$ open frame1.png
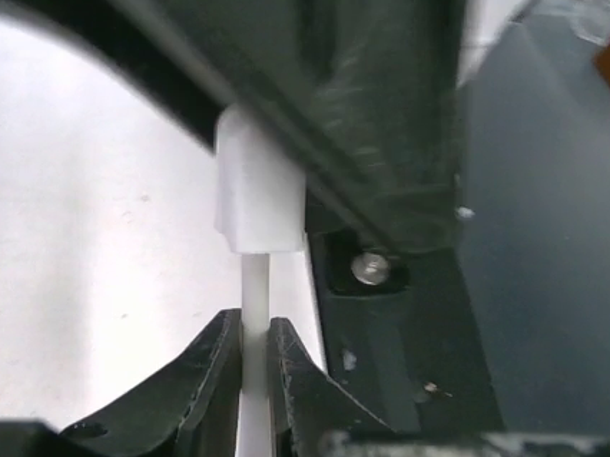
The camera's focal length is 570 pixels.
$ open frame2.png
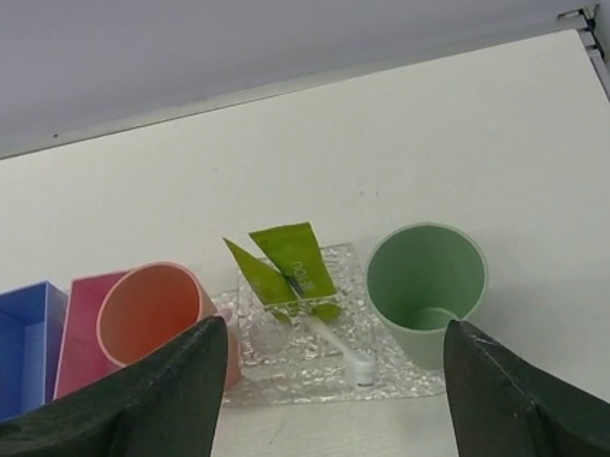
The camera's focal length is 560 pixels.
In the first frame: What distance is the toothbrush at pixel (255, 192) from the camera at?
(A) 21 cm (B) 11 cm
B
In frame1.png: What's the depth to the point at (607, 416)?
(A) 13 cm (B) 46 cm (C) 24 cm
B
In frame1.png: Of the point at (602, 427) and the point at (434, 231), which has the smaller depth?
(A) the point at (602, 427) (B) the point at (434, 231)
B
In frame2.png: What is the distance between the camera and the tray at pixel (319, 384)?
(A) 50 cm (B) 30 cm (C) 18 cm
A
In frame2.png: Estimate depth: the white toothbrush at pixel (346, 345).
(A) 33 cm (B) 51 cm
B
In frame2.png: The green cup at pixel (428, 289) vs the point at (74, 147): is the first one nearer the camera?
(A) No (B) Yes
B
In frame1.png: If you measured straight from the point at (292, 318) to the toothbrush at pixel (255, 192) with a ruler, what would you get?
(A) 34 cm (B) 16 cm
A
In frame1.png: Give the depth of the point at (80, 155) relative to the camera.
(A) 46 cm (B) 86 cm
A
